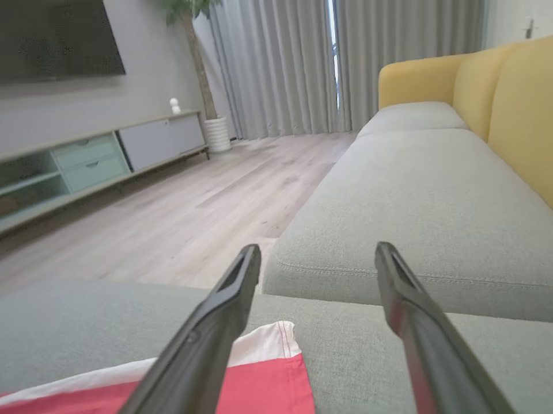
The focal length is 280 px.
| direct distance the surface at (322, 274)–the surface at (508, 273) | 282 mm. |
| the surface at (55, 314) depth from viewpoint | 435 mm. |
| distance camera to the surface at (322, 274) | 474 mm. |
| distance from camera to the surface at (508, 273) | 364 mm. |
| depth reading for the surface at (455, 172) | 703 mm. |
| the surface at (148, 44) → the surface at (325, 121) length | 1936 mm. |
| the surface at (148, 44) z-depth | 2873 mm. |
